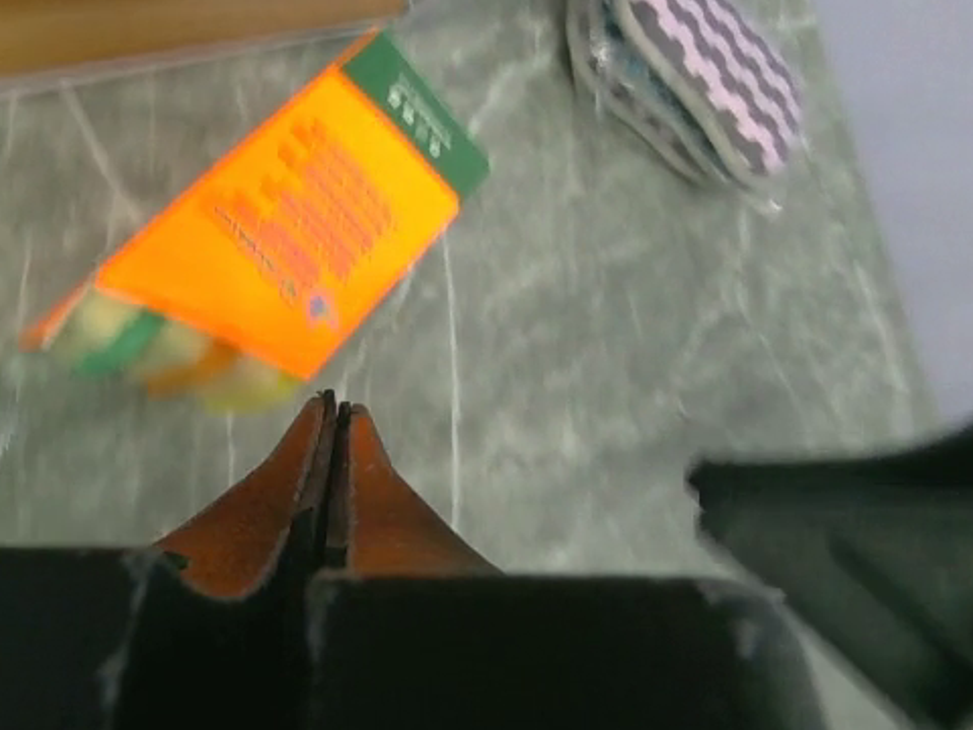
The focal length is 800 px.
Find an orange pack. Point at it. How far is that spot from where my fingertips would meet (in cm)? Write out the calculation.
Where the fingertips would meet: pixel (340, 420), depth ≈ 14.9 cm
Orange pack: pixel (228, 301), depth ≈ 23.3 cm
Ahead = object depth - fingertip depth = 23.3 - 14.9 = 8.4 cm
Right of the fingertips ≈ -3.6 cm
Down from the fingertips ≈ -2.5 cm
Distance = √(ahead² + right² + down²) = √(8.4² + (-3.6)² + (-2.5)²) = 9.5 cm
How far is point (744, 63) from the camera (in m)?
0.414
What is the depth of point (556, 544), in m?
0.380
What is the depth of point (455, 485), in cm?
35.5
